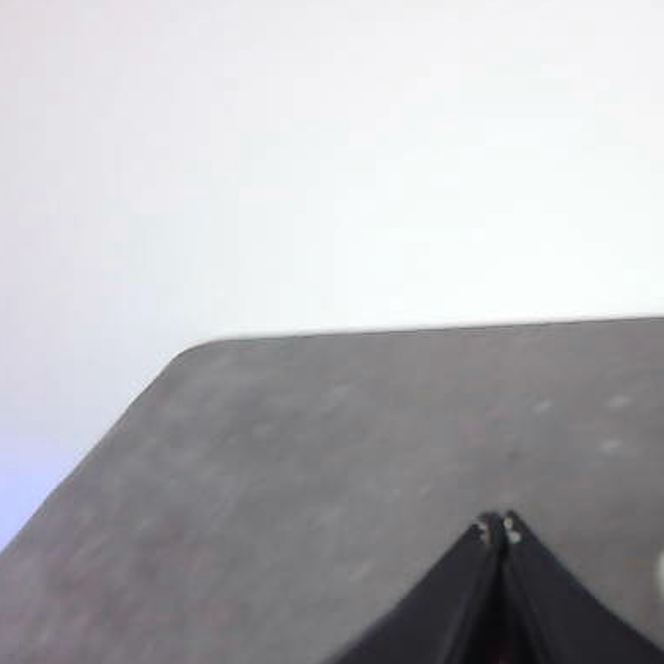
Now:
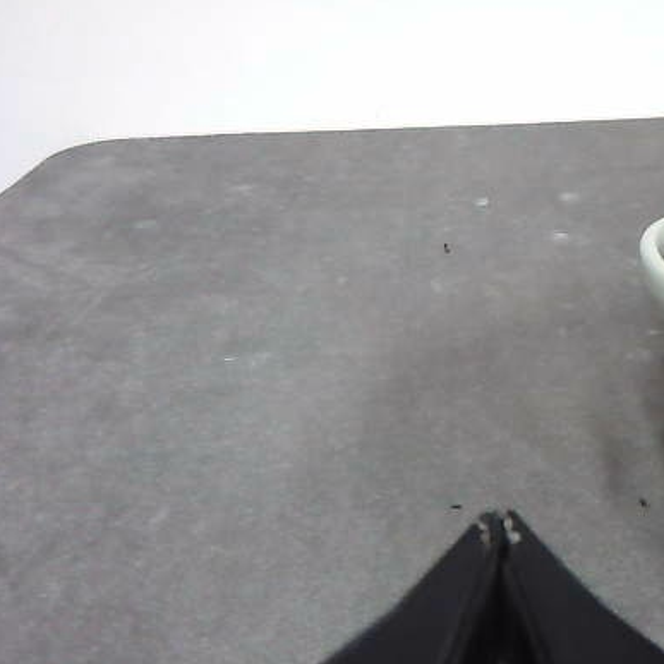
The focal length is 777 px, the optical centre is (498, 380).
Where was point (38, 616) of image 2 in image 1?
out of view
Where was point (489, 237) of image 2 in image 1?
[550, 445]
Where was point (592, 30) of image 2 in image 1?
[640, 243]
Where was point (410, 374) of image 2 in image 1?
hidden
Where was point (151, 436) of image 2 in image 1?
[274, 648]
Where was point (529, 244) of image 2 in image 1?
[584, 453]
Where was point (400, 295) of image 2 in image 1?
[474, 507]
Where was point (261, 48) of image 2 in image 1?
[358, 265]
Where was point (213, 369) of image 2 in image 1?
[321, 581]
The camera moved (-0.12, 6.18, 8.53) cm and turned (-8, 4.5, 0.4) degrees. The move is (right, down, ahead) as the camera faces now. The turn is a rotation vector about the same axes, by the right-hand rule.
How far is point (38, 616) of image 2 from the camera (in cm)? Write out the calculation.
Same point in image 1: out of view, so can't triangulate
Depth by eye ≈ 26.5 cm
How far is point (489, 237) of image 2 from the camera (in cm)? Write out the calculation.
Same point in image 1: (550, 445)
Lens distortion: small
Without the rotation = (550, 445) rotated by (8, -4.5, -0.4) degrees = (489, 336)
Shift in y = 336 - 237 = 99 px
Pixels from centre = 336 - 380 = -44 px
Depth = (focal length · move down - pixels from centre · move ahead) / shift = (777 · 6.18 - (-44) · 8.53) / 99 = (4801.86 - (-375.32)) / 99 = 5177.18 / 99 = 52.3 cm
